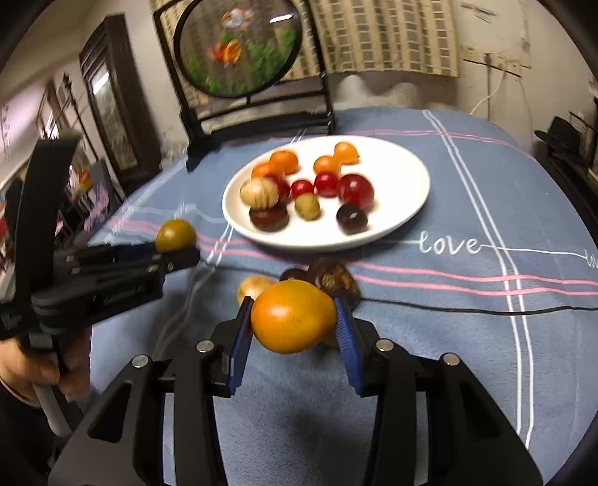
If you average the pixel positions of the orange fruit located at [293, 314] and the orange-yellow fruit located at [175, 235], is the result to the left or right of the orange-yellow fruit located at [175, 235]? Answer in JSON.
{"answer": "right"}
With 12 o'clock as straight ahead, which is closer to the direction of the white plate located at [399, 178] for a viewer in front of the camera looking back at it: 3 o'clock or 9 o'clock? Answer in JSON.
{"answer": "9 o'clock"}
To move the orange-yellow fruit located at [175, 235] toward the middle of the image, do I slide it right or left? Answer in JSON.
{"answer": "right"}
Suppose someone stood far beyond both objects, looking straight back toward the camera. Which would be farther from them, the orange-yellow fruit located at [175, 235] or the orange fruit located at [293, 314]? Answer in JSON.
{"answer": "the orange fruit"}
